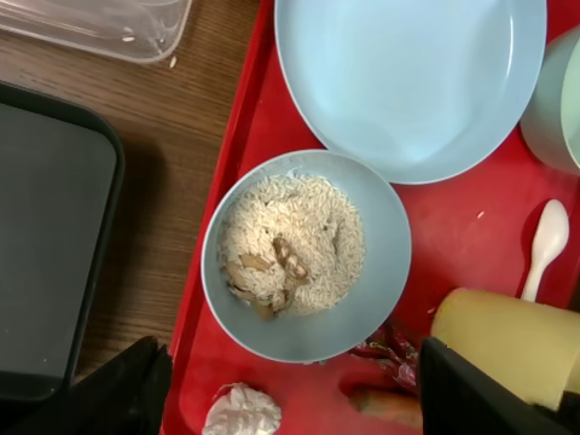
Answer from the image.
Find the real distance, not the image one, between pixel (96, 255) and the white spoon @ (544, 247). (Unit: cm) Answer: 32.6
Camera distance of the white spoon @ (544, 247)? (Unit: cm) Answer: 30.9
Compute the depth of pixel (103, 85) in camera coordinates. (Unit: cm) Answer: 21.6
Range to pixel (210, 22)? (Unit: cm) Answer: 22.5
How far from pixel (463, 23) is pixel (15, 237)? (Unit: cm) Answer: 30.6
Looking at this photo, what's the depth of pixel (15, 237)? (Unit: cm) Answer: 21.4
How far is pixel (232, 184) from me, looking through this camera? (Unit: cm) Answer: 24.0
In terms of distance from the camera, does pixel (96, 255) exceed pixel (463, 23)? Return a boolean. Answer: false
